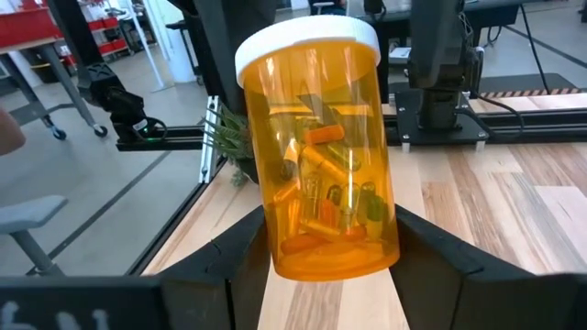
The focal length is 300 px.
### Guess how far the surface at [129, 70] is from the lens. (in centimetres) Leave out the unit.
409.4

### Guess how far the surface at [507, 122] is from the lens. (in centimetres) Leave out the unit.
47.6

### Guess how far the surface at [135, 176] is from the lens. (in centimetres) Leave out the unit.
221.9

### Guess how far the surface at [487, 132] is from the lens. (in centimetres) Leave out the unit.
43.5

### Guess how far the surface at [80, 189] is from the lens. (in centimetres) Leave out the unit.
218.8

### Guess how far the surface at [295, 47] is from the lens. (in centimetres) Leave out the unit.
8.3

